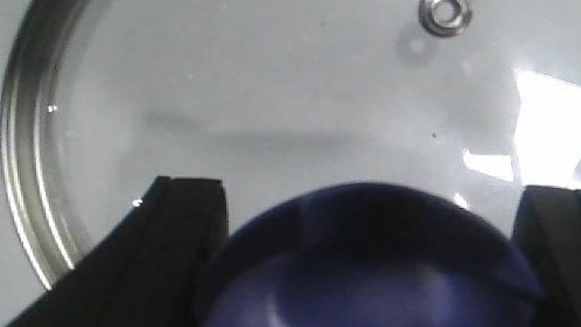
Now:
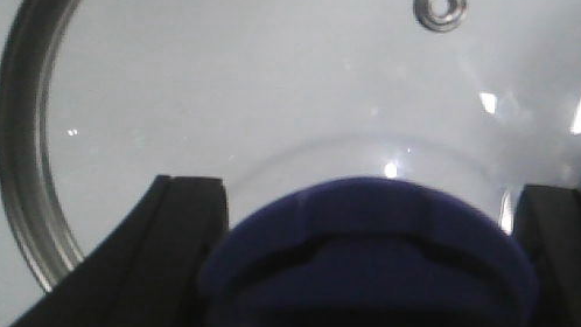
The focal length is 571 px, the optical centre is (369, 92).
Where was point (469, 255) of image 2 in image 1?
on the gripper
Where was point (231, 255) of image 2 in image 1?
on the gripper
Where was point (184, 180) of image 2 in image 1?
on the gripper
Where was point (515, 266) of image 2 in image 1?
on the gripper
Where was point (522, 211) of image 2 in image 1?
on the gripper
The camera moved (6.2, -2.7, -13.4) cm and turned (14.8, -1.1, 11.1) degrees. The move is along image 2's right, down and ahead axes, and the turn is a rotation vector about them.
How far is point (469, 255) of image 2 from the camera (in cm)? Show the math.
Match in image 1: it moves with the camera, so can't triangulate
Depth ≈ 9.0 cm
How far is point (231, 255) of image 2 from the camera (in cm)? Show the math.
Match in image 1: it moves with the camera, so can't triangulate
Depth ≈ 8.6 cm
